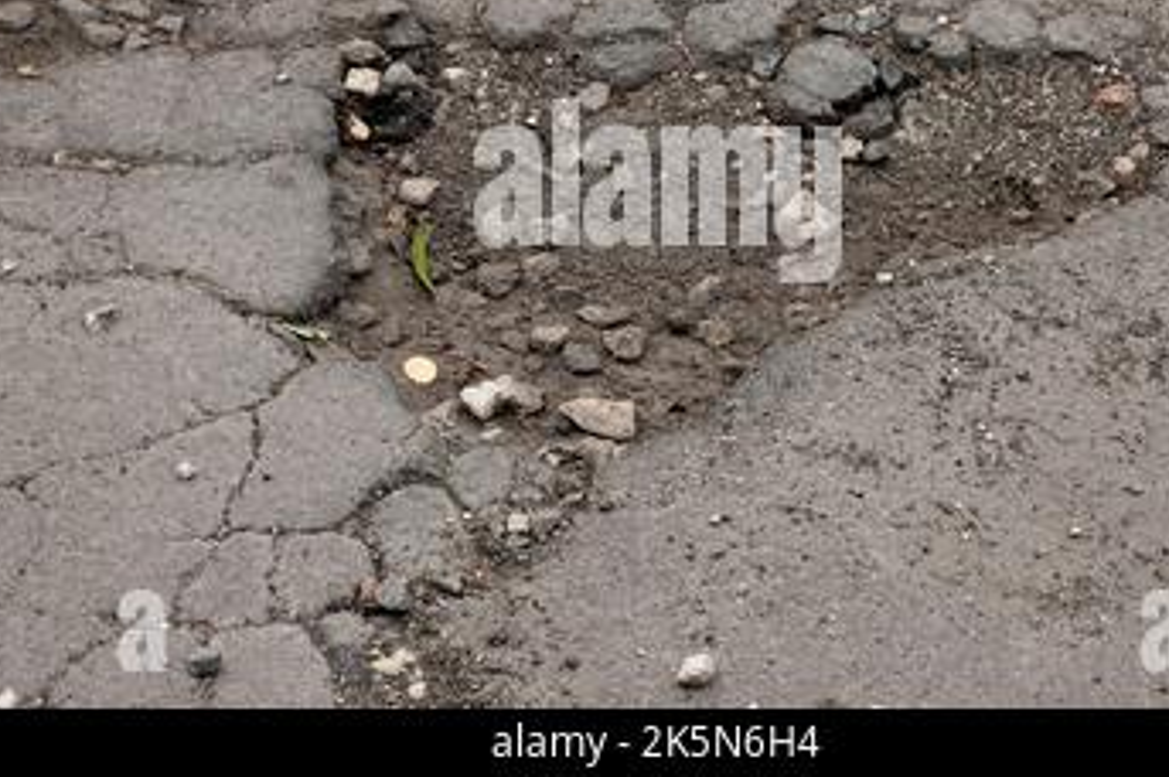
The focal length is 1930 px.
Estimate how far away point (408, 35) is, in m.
3.768
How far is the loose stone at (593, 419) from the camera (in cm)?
317.4
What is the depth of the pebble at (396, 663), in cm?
282.8
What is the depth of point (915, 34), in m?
3.814
